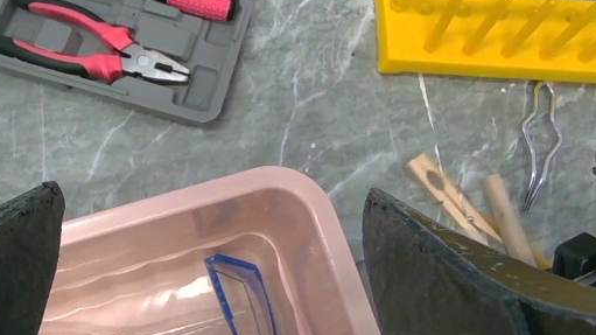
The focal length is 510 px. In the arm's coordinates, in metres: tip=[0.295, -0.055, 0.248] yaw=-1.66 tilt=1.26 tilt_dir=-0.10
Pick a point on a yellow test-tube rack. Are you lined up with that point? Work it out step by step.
Yellow test-tube rack: at (472, 34)
Spot straight below the gripper: (207, 274)
Gap right in the picture ≈ 0.214 m
Gap up in the picture ≈ 0.196 m
Picture right, in the arm's axes = (cos(yaw), sin(yaw)) = (cos(-1.66), sin(-1.66)) = (-0.089, -0.996)
Picture up, in the arm's axes = (-sin(yaw), cos(yaw)) = (0.996, -0.089)
Move = gap right × picture right + gap up × picture up = 0.214 × (-0.089, -0.996) + 0.196 × (0.996, -0.089) = (0.176, -0.231) m
New position = tip + move = (0.295, -0.055) + (0.176, -0.231) = (0.471, -0.286) m
Distance to move = √(0.176² + (-0.231)²) = 0.290 m
Lined up (within 0.02 m)? 0.290 ≥ 0.02, so no
